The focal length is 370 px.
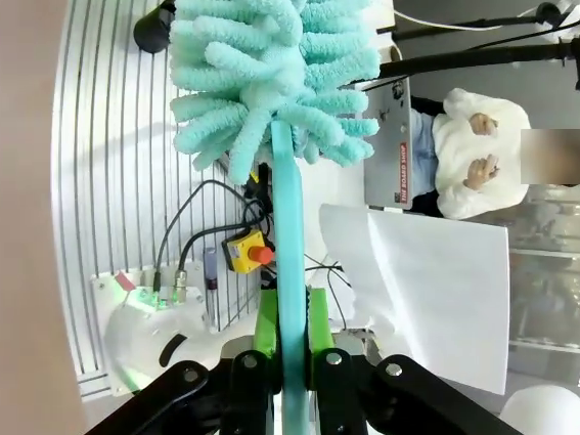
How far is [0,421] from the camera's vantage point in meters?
0.34

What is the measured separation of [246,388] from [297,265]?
45mm

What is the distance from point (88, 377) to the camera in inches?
22.95

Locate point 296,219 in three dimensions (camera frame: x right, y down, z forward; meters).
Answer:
(0.002, 0.001, 0.126)

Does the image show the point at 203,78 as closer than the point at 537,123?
Yes

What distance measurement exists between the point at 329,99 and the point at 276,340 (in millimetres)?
89

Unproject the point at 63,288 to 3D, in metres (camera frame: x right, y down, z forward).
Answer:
(-0.391, 0.123, 0.554)

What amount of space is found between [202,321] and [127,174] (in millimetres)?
306

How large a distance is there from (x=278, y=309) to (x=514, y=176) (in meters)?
1.53

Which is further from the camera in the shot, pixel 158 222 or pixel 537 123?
pixel 537 123

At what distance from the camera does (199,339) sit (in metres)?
0.52

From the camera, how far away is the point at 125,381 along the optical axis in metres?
0.63

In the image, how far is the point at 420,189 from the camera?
61.03 inches

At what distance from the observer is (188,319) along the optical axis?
62.9 centimetres

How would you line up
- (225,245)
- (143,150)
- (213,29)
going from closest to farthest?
(213,29), (143,150), (225,245)

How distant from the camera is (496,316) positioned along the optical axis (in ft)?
1.98

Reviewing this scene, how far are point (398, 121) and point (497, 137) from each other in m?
0.73

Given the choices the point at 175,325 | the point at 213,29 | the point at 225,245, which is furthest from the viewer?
the point at 225,245

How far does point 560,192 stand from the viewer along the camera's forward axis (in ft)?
6.14

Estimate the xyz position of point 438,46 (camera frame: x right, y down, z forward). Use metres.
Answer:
(0.956, -1.089, 2.080)

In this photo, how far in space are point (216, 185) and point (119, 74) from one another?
1.033 ft

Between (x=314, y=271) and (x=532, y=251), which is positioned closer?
(x=314, y=271)

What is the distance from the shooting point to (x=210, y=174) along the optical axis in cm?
77.9
